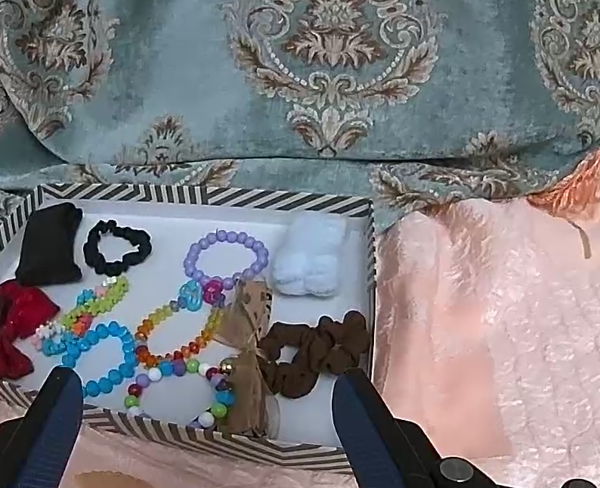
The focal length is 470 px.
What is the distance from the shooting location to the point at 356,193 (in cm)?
45.2

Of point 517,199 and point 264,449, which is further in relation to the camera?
point 517,199

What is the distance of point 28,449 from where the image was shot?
71mm

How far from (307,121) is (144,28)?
0.193m

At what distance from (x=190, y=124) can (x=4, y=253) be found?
0.225m

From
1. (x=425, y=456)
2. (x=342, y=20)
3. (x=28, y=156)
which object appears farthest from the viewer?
(x=28, y=156)

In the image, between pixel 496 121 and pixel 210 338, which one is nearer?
pixel 210 338

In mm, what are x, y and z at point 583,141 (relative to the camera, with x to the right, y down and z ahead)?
(337, -117, 462)

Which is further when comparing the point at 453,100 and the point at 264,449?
the point at 453,100

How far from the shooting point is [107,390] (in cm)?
28.4

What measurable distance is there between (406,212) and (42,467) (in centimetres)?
37.6

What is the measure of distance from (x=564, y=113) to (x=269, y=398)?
0.436 m

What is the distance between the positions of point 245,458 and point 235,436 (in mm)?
29

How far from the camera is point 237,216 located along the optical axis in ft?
1.378

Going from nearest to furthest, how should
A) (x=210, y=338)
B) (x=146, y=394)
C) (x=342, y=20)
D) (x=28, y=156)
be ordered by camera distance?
(x=146, y=394) < (x=210, y=338) < (x=342, y=20) < (x=28, y=156)

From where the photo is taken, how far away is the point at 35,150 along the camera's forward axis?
47.8 cm

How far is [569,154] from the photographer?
458 mm

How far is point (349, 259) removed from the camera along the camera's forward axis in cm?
38.5

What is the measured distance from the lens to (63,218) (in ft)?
1.287

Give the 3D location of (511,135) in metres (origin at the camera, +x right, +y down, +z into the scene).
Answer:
(0.226, -0.111, 0.447)

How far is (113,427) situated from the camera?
25.3 cm

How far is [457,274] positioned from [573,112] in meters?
0.263

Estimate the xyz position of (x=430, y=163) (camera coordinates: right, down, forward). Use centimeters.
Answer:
(13.9, -8.3, 47.2)
